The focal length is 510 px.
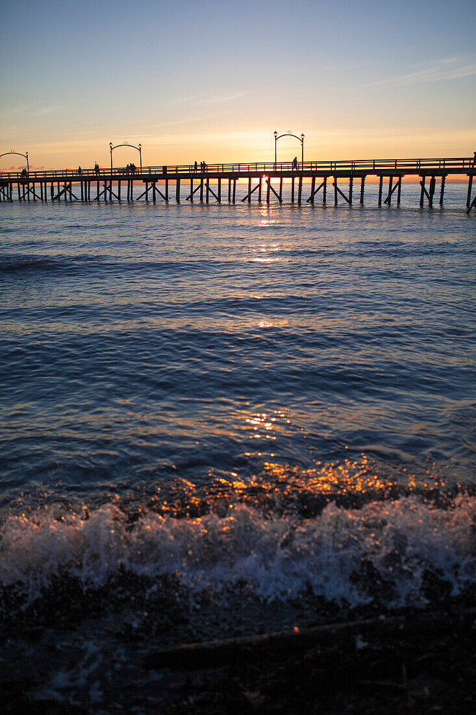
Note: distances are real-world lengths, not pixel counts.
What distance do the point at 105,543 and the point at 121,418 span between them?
256cm

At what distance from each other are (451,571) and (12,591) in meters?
3.02

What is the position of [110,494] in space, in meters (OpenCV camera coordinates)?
(-1.17, 1.25, 4.64)

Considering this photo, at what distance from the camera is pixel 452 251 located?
820 inches

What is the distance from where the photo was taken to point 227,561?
3.68 meters

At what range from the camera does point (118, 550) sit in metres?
3.76

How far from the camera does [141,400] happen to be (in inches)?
270

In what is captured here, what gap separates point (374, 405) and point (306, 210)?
43.0m

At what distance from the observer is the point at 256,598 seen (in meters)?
3.36

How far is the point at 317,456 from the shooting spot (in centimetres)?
530

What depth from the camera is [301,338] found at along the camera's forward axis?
966 cm

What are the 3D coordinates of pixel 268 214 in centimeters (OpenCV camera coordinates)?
(258, -1205, 4275)

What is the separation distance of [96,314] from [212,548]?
28.7 feet

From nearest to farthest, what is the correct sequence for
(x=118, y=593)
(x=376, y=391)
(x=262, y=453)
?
(x=118, y=593), (x=262, y=453), (x=376, y=391)

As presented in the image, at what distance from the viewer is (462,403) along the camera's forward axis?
6.54 m

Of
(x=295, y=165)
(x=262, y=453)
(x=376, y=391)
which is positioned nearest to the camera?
(x=262, y=453)

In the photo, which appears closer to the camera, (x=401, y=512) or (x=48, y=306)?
(x=401, y=512)

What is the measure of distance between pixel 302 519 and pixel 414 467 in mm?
1505

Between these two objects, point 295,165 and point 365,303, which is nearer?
point 365,303

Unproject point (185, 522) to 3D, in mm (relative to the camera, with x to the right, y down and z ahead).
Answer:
(-421, 1316, 4043)

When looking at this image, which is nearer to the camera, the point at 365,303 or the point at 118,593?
the point at 118,593

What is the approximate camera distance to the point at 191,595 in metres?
3.38

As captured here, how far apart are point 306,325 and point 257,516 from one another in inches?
270
